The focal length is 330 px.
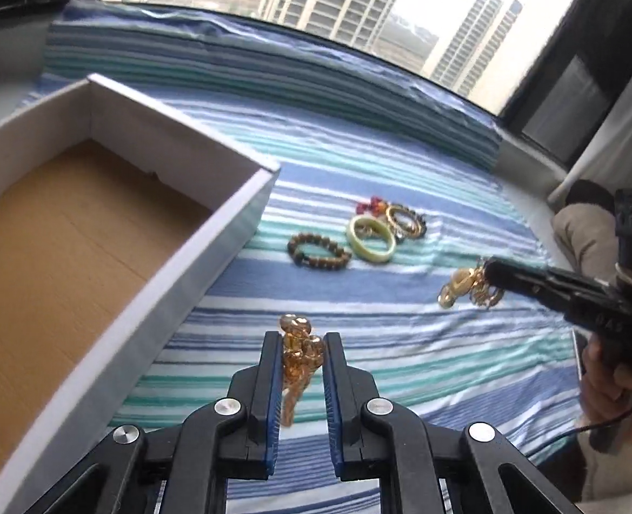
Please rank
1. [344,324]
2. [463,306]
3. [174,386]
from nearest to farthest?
1. [174,386]
2. [344,324]
3. [463,306]

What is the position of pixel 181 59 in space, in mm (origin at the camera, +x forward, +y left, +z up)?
(524, 255, 383)

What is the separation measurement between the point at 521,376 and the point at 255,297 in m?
0.412

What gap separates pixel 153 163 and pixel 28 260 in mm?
195

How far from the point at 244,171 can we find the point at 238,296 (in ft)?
0.425

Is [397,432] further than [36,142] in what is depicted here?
No

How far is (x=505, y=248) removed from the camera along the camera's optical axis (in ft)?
2.070

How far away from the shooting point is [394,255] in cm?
46.9

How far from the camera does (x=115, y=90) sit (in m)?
0.317

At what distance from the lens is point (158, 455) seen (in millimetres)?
61

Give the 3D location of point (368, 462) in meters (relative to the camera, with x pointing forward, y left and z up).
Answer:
(0.065, -0.012, -0.047)

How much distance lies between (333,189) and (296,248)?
156mm

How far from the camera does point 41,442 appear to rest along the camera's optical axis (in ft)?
0.383

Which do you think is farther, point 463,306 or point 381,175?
point 381,175

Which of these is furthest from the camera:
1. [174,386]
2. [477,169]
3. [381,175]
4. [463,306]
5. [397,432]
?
[477,169]

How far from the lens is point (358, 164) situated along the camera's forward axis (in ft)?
1.939

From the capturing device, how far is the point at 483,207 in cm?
70.7

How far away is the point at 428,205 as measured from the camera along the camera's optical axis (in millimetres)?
597

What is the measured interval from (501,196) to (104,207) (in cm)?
91.3

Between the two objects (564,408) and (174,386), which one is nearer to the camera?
(174,386)

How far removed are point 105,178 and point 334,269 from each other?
0.315 metres

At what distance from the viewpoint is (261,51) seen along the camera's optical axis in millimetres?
560

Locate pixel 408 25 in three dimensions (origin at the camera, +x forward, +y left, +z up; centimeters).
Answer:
(71.0, -25.7, 61.7)
